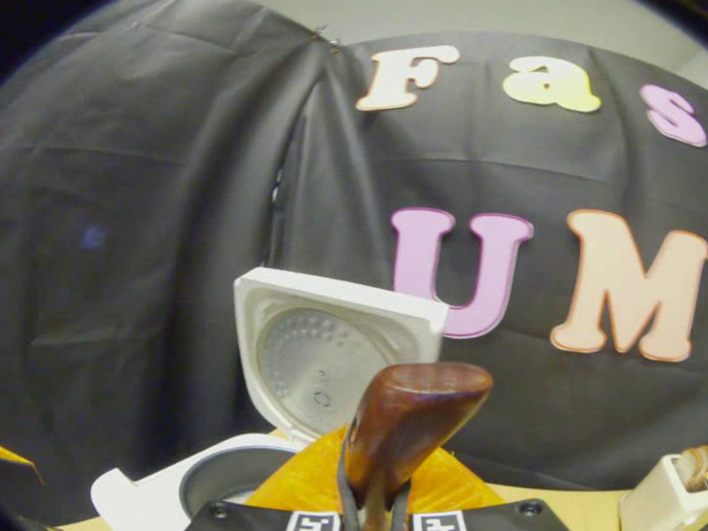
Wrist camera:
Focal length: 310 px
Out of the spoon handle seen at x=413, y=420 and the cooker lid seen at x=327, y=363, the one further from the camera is the cooker lid.
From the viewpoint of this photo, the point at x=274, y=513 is 5.7 centimeters away.
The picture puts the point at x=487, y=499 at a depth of 6.4 centimeters.
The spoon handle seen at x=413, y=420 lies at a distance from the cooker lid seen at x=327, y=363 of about 23.4 centimeters.
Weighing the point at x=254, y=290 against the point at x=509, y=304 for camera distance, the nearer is the point at x=254, y=290.
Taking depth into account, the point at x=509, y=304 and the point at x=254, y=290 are 48.3 centimeters apart.
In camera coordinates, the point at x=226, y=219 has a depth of 68.1 centimeters.
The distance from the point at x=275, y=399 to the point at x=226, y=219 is 51.6 centimeters.
